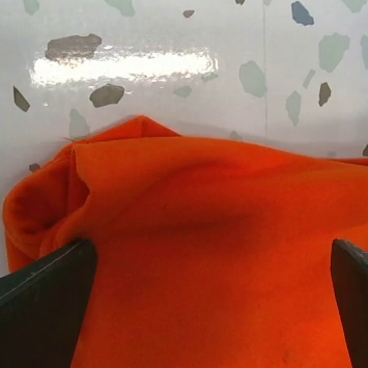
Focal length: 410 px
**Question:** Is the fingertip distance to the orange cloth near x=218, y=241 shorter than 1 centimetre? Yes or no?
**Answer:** No.

